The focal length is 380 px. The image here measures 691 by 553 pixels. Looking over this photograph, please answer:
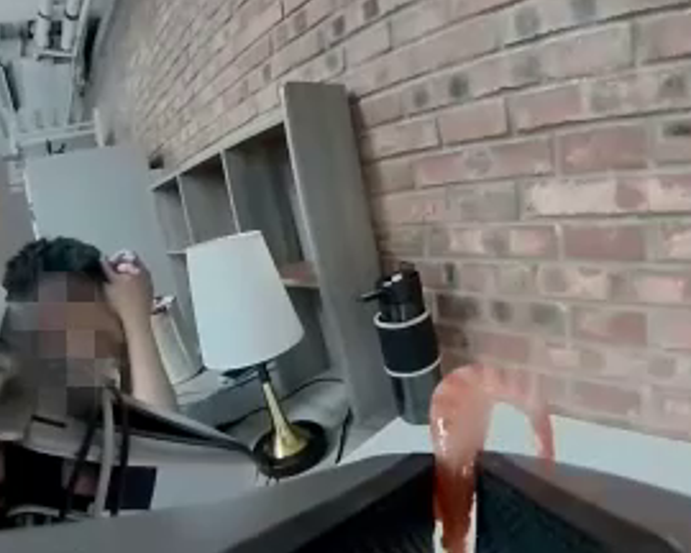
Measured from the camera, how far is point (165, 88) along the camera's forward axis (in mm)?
1466

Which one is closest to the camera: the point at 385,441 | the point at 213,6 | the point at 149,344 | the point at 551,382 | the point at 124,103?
the point at 551,382

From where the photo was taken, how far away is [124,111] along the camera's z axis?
216.5cm

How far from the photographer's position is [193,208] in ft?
3.397

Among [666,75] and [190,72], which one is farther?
[190,72]

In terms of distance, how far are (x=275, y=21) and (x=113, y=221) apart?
1.122 meters

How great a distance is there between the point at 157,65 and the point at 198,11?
51.7cm

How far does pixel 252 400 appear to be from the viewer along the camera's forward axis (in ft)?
2.849

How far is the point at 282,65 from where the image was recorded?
2.662 ft

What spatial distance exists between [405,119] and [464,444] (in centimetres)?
57.3

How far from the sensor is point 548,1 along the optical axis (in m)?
0.362

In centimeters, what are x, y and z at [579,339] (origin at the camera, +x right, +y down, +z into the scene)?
(31.7, 9.0, 46.3)

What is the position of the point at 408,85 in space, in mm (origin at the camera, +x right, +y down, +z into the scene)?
(88, -301, 568)

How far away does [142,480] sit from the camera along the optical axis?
0.131 meters

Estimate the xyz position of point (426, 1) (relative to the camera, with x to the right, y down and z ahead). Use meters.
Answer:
(0.100, -0.411, 0.496)

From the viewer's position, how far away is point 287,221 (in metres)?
0.882

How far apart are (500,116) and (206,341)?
1.702 feet

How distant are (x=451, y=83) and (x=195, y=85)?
3.347 ft

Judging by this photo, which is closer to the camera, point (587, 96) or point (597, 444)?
point (587, 96)

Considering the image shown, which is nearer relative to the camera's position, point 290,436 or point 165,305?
point 290,436

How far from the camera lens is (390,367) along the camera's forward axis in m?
0.601

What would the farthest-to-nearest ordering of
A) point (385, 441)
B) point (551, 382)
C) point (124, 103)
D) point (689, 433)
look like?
point (124, 103) > point (385, 441) > point (551, 382) > point (689, 433)

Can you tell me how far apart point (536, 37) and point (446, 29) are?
0.144 meters
